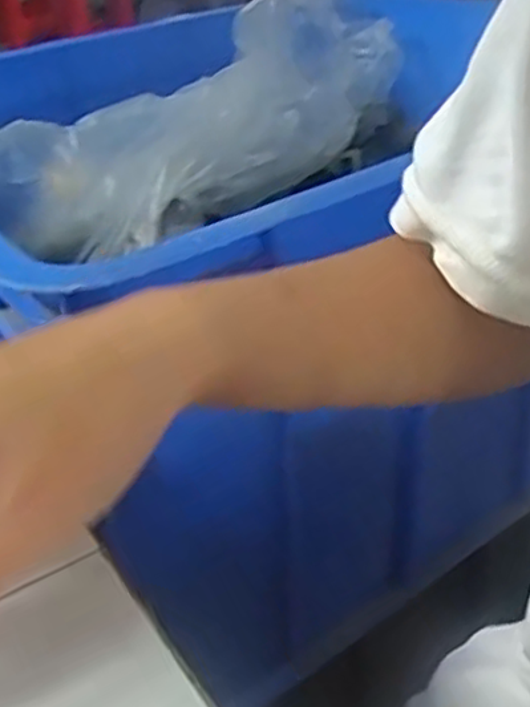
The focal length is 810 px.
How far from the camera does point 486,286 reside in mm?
286

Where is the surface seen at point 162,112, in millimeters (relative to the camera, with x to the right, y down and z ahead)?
(-79, -185, 614)

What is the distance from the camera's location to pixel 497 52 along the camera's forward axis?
256 millimetres

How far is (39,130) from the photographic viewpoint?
1.845 feet

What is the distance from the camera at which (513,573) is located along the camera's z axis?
68.6cm

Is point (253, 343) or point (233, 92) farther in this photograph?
point (233, 92)

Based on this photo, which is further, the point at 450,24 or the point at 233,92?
the point at 450,24

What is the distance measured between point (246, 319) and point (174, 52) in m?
0.695

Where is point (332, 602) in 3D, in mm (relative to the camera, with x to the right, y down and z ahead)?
(46, 168, 552)

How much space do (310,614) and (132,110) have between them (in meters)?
0.379

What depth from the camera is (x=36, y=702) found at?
0.695ft

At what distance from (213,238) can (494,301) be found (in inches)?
5.05

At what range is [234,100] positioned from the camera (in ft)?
2.162

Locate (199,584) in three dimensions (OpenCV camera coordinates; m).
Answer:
(-0.037, 0.129, 0.460)

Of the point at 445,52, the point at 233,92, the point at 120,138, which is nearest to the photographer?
the point at 120,138

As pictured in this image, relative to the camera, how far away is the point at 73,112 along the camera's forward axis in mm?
771

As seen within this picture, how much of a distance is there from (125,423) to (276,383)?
70 millimetres

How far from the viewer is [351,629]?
583 millimetres

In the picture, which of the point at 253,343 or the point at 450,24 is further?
the point at 450,24

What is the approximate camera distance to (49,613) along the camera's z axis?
0.233 metres

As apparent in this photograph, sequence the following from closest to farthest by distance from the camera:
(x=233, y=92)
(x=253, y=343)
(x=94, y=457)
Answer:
(x=94, y=457) → (x=253, y=343) → (x=233, y=92)

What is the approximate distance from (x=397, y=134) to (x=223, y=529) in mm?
505

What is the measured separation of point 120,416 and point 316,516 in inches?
12.18
